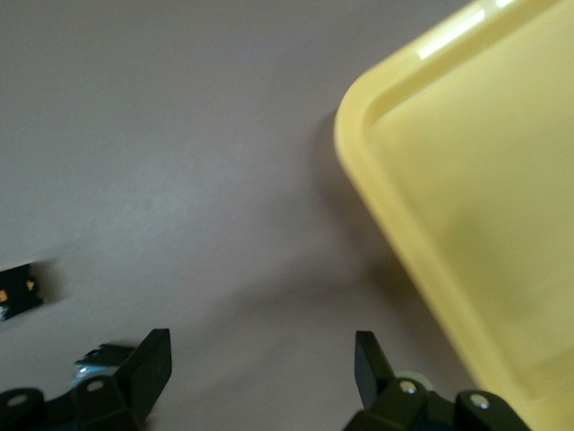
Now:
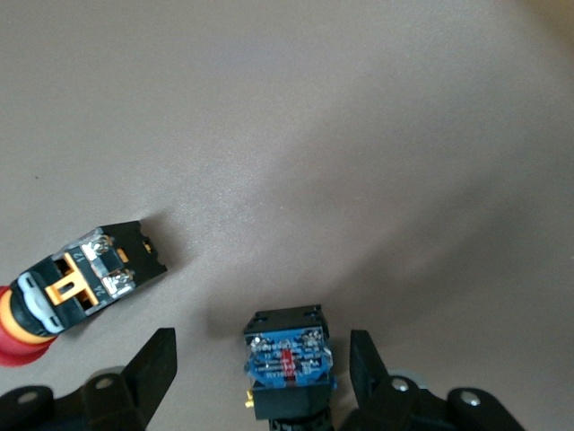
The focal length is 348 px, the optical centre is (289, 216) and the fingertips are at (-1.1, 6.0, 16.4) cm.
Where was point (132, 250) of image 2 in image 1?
[13, 290]
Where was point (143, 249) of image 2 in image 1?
[25, 287]
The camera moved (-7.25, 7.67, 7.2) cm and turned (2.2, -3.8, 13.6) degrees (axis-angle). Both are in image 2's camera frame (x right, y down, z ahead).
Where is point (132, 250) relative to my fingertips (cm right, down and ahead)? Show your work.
In image 1: (13, 290)
Lens distortion: small
Corrected for the turn = (13, 290) rotated by (-2.2, 3.8, -13.6) degrees = (71, 358)
Disparity in y = 358 - 250 = 108 px
Pixels from centre = 358 - 216 = 142 px
Depth = (focal length * move down - pixels from centre * move ahead) / disparity = (348 * 7.67 - 142 * 7.2) / 108 = (2669.16 - 1022.4) / 108 = 1646.76 / 108 = 15.2 cm
Right of the camera = (x - centre x) * depth / focal length = (132 - 289) * 15.2 / 348 = -6.9 cm
Down from the camera = (y - centre y) * depth / focal length = (250 - 216) * 15.2 / 348 = 1.5 cm
Offset = (right, down, depth) - fingertips = (-6.9, 1.5, 15.2) - (-1.1, 6.0, 16.4) = (-5.8, -4.5, -1.2) cm
Between the fingers? no
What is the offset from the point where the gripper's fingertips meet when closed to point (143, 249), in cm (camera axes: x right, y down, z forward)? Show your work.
In image 1: (25, 287)
Lens distortion: small
Corrected for the turn = (25, 287) rotated by (-2.2, 3.8, -13.6) degrees = (81, 353)
Disparity in y = 353 - 249 = 104 px
Pixels from centre = 353 - 216 = 137 px
Depth = (focal length * move down - pixels from centre * move ahead) / disparity = (348 * 7.67 - 137 * 7.2) / 104 = (2669.16 - 986.4) / 104 = 1682.76 / 104 = 16.2 cm
Right of the camera = (x - centre x) * depth / focal length = (143 - 289) * 16.2 / 348 = -6.8 cm
Down from the camera = (y - centre y) * depth / focal length = (249 - 216) * 16.2 / 348 = 1.5 cm
Offset = (right, down, depth) - fingertips = (-6.8, 1.5, 16.2) - (-1.1, 6.0, 16.4) = (-5.7, -4.5, -0.2) cm
Between the fingers? no
